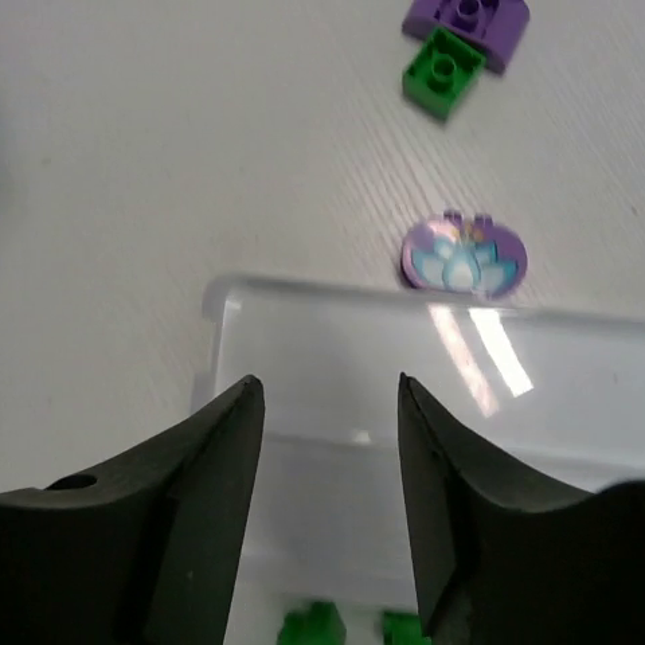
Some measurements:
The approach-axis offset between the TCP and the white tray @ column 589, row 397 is 0.07 meters.
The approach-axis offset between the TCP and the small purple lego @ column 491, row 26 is 0.21 meters.
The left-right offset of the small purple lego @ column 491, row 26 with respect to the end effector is 0.08 meters right.
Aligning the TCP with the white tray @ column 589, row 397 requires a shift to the right.
